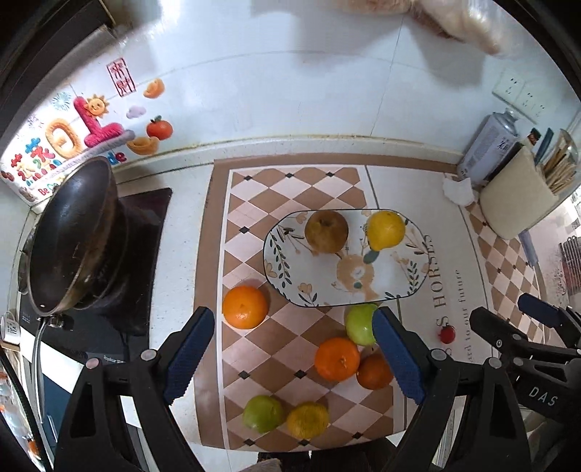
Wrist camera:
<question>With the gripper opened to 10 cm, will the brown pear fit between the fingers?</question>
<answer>yep</answer>
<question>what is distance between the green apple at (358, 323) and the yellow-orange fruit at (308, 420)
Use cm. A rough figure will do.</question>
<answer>15 cm</answer>
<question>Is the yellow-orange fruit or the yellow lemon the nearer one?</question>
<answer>the yellow-orange fruit</answer>
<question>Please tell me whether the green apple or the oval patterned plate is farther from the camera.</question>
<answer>the oval patterned plate</answer>
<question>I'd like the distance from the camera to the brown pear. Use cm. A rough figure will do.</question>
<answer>31 cm</answer>
